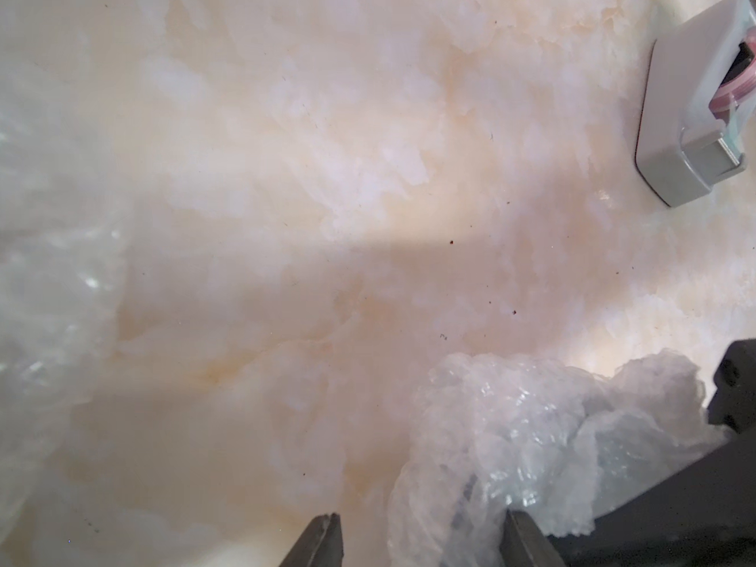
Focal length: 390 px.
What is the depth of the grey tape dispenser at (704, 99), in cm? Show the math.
Real size: about 6.8 cm
Endpoints: (647, 78), (750, 116)
Size in the image = sqrt((750 - 647)^2 + (116 - 78)^2) = 110 px
Distance = focal length * real size / size in the image = 390 * 6.8 / 110 = 24.1 cm
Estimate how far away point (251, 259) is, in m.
0.12
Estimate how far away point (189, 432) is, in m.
0.11
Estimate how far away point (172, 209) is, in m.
0.11
